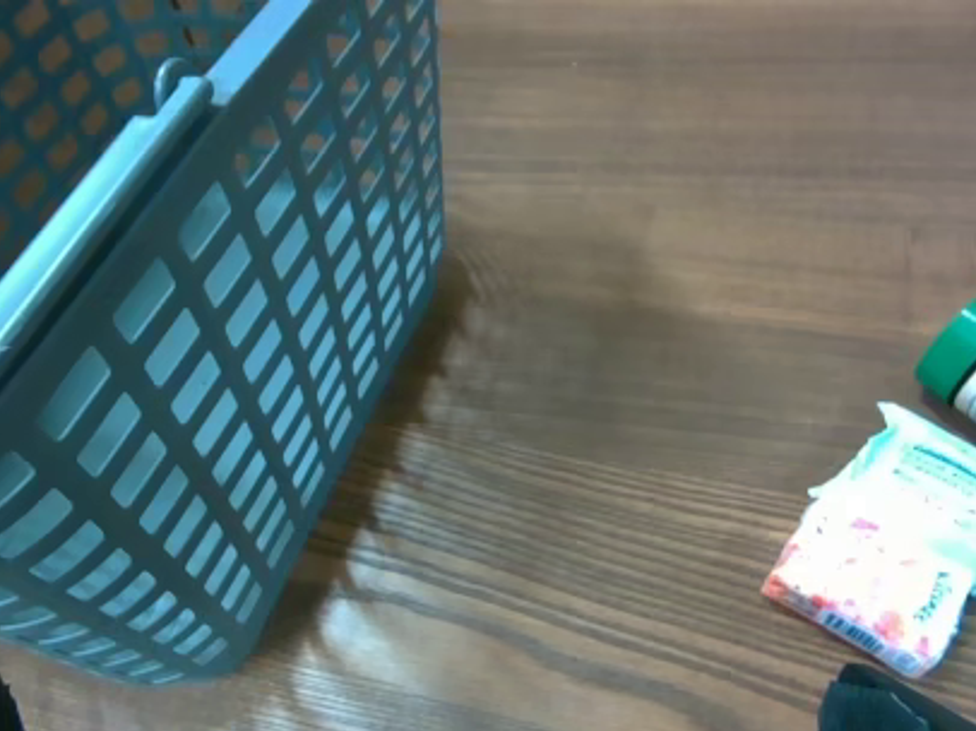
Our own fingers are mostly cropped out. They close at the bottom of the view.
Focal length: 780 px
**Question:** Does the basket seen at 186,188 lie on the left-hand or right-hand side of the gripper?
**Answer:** Left

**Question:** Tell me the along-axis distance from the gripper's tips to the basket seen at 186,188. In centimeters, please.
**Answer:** 16.3 cm

